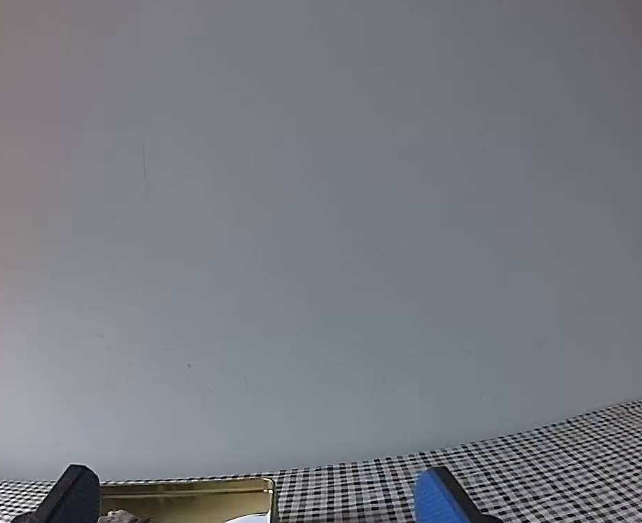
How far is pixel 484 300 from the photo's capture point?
49.8 centimetres

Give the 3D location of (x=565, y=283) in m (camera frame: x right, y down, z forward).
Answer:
(0.324, 0.013, 0.507)

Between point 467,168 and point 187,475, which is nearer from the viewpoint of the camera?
point 187,475

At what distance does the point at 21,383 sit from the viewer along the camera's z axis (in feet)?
1.500

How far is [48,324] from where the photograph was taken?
0.469 m

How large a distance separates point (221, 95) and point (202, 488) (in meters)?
0.444

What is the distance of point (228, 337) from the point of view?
47.8 centimetres

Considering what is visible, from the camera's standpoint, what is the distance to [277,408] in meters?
0.472

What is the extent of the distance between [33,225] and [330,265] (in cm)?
39.0

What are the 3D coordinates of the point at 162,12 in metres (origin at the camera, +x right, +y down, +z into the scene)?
(-0.201, -0.365, 0.512)

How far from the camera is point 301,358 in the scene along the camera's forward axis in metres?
0.479

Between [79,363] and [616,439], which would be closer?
[616,439]

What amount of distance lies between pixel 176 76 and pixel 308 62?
0.551 ft

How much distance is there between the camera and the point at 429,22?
1.741ft

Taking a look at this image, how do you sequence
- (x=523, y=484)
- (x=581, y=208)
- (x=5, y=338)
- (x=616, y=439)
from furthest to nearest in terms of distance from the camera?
(x=581, y=208) → (x=5, y=338) → (x=616, y=439) → (x=523, y=484)

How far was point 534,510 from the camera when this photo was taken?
288 millimetres

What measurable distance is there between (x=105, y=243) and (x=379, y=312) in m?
0.338

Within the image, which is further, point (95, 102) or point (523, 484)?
point (95, 102)

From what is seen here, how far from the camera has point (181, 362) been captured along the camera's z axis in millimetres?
473

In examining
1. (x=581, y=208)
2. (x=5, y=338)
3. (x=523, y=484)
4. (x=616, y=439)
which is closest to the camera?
(x=523, y=484)

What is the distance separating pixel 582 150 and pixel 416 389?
16.50 inches

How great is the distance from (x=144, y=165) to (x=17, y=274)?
226 mm

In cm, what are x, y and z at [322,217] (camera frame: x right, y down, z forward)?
(0.2, -5.1, 49.7)
